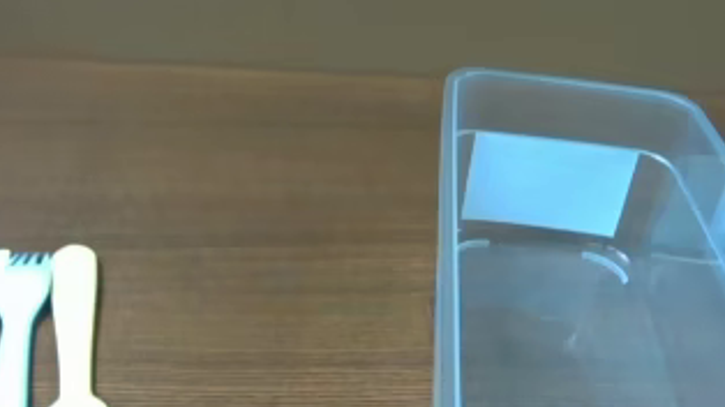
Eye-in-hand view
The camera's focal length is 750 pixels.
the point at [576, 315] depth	0.382 m
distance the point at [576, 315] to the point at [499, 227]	0.070 m
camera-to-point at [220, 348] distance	0.343 m
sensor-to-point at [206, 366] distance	0.334 m
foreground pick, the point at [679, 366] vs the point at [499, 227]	the point at [679, 366]
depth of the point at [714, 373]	0.347 m
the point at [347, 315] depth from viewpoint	0.369 m
